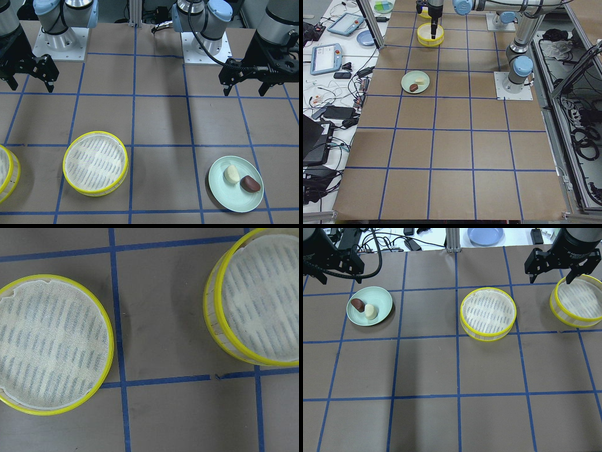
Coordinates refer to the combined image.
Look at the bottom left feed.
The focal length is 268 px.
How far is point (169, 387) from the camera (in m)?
0.476
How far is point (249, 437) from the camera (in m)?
0.477
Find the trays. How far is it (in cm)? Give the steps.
Position in the image: (44, 344)
Opposite edges: (5, 286), (82, 402)
Span in the image = sqrt((82 - 5)**2 + (402 - 286)**2) = 139 px
Actual span ~ 21.6 cm
Depth = focal length * actual span / span in the image = 268 * 21.6 / 139 = 41.6 cm
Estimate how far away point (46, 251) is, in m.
0.469
